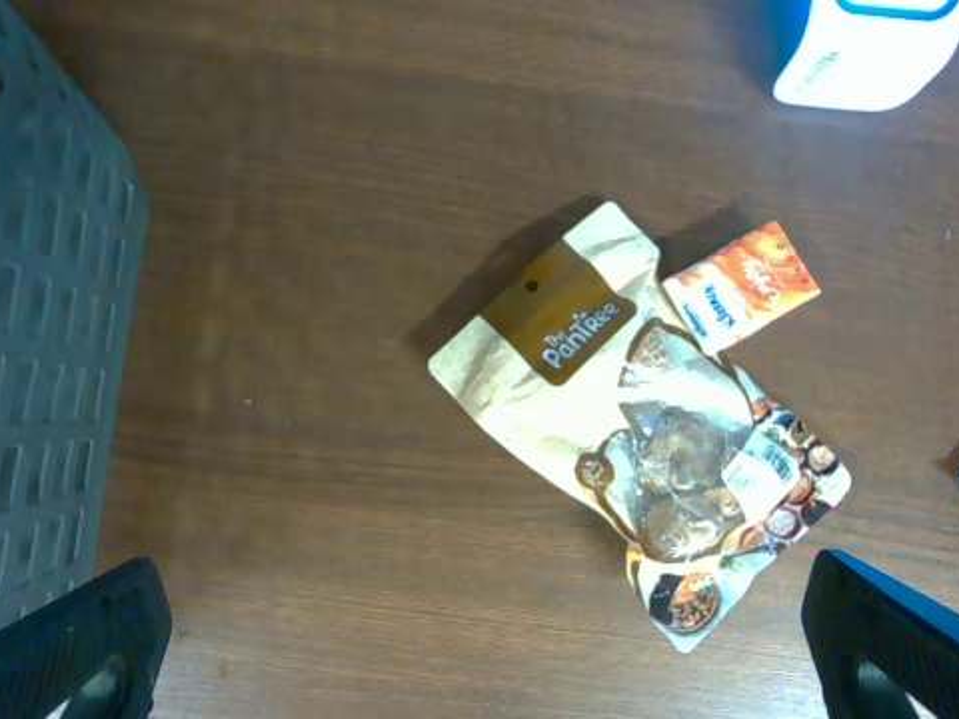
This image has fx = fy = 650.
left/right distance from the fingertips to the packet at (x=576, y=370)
48 mm to the right.
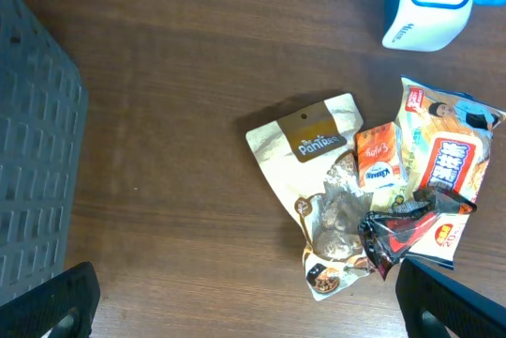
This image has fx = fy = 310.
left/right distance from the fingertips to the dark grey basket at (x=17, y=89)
193 mm to the left.
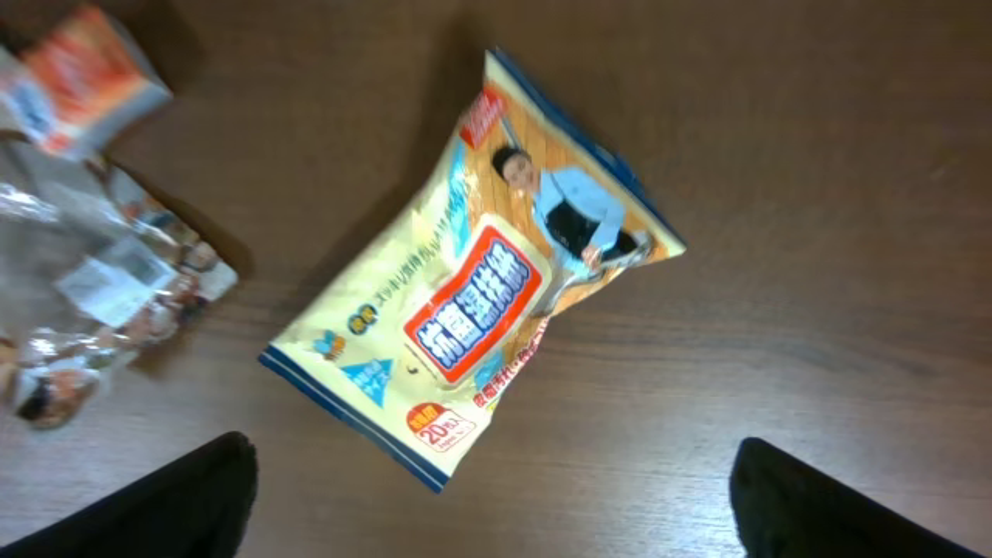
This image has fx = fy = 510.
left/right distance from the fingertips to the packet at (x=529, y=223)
17 mm to the right.
